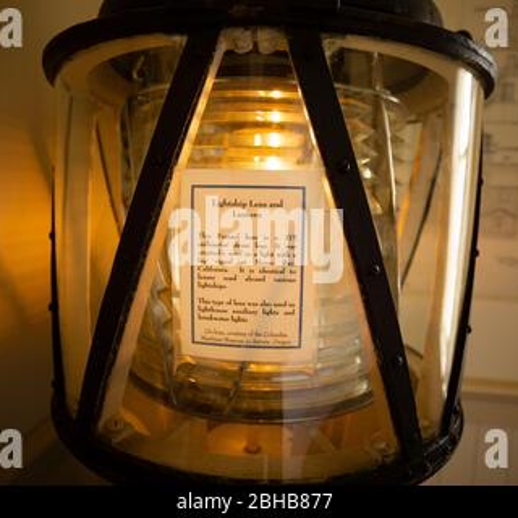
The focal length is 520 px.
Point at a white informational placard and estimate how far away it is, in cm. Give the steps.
Location: (248, 266)
Edge pixels: (248, 172), (248, 361)
Size in pixels = 361 - 172 = 189 px
Physical size ≈ 21.7 cm
Depth = focal length × physical size / size in pixels = 520 × 21.7 / 189 = 59.7 cm
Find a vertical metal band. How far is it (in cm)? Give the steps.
Location: (356, 232)
Edge pixels: (301, 28), (418, 458)
Size in pixels = √((418 - 301)² + (458 - 28)²) = 446 px
Physical size ≈ 47.4 cm
Depth = focal length × physical size / size in pixels = 520 × 47.4 / 446 = 55.3 cm
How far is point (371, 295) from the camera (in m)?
0.560
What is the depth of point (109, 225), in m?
0.755
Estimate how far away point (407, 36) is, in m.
0.544
